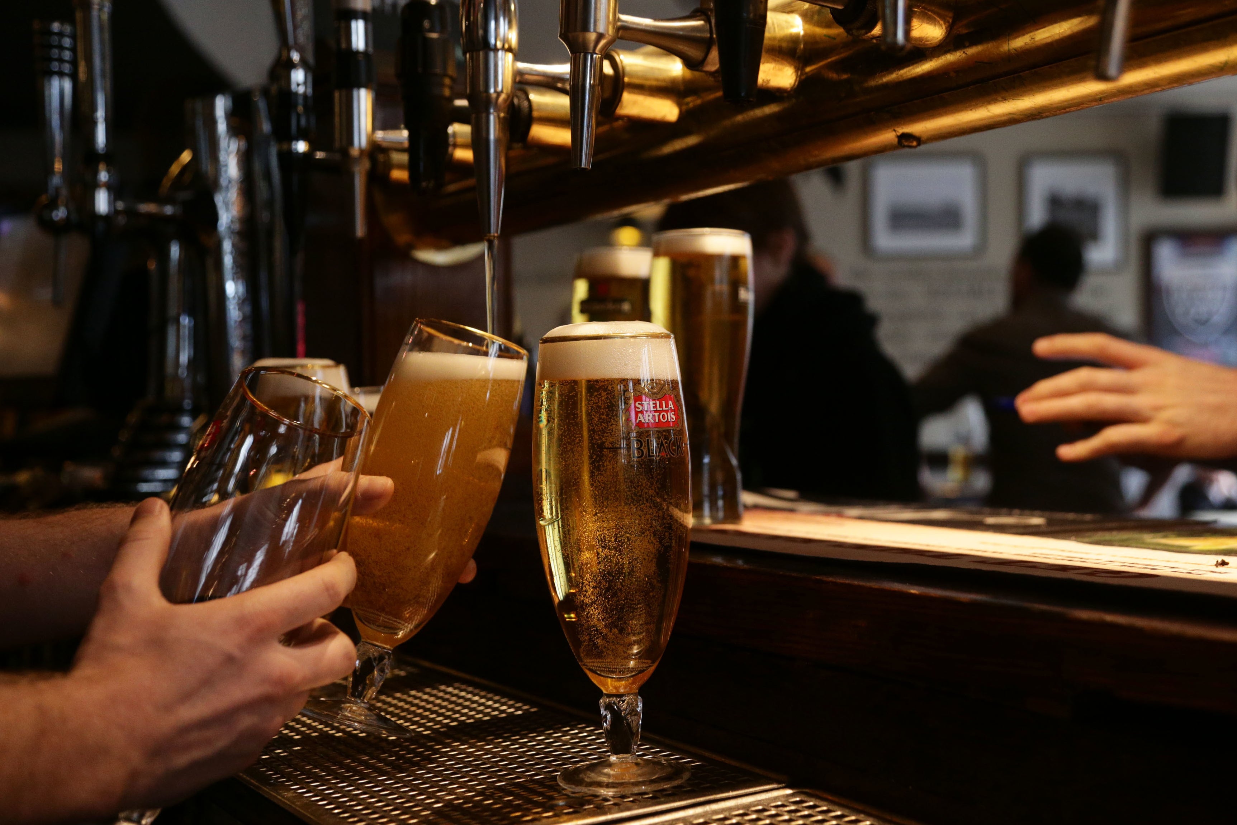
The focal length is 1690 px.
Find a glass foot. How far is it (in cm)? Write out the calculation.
Pixel: (624, 776)
Edges: (558, 780), (690, 772)
Span in the image = √((690 − 558)² + (780 − 772)²) = 132 px
Real span ≈ 7.1 cm
Distance = focal length × real span ÷ span in the image = 1690 × 7.1 ÷ 132 = 90.9 cm
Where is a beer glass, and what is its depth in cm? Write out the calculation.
Pixel: (615, 522)
Edges: (604, 325), (622, 793)
Span in the image = √((622 − 604)² + (793 − 325)²) = 468 px
Real span ≈ 25.3 cm
Distance = focal length × real span ÷ span in the image = 1690 × 25.3 ÷ 468 = 91.4 cm
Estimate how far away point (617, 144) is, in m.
1.151
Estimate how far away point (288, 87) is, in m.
1.274
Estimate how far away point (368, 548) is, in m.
0.988
